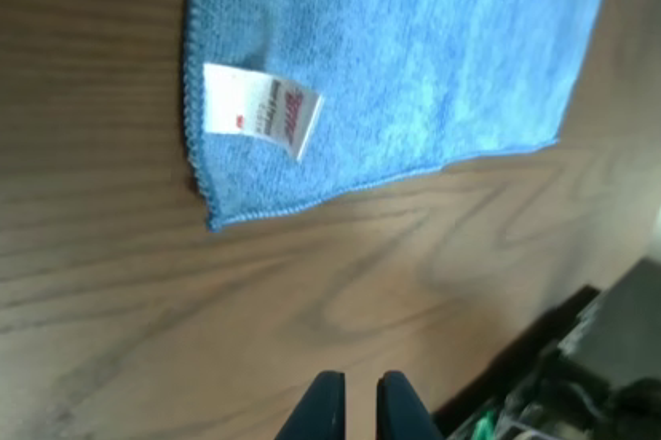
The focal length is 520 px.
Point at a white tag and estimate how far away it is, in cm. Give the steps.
Pixel: (259, 104)
Endpoints: (204, 92), (312, 126)
Size in pixels = sqrt((312 - 204)^2 + (126 - 92)^2) = 113 px
Physical size ≈ 3.3 cm
Distance = focal length * physical size / size in pixels = 520 * 3.3 / 113 = 15.2 cm
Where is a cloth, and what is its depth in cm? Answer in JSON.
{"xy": [425, 21], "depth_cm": 21.6}
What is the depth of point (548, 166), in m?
0.40
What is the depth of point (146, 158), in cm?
14.8
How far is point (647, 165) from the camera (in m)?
0.69
